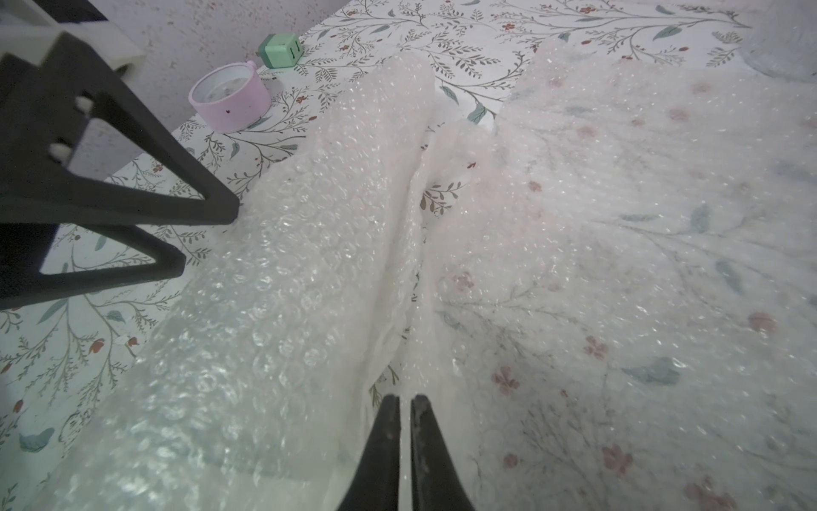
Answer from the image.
Prompt: How far away does the green block sit from the point where this was shot?
(a) 39.0 centimetres
(b) 72.0 centimetres
Response: (a)

Prompt: How long does the green block measure from end to end?
(a) 6.1 centimetres
(b) 3.2 centimetres
(c) 1.7 centimetres
Response: (a)

Prompt: Work out how far the pink cup @ (231, 100) is from the green block @ (279, 50).
(a) 96.6 centimetres
(b) 48.2 centimetres
(c) 12.0 centimetres
(d) 24.0 centimetres
Response: (c)

Prompt: How far from the camera would you say the pink cup is?
(a) 10.3 centimetres
(b) 5.8 centimetres
(c) 32.3 centimetres
(d) 18.3 centimetres
Response: (c)

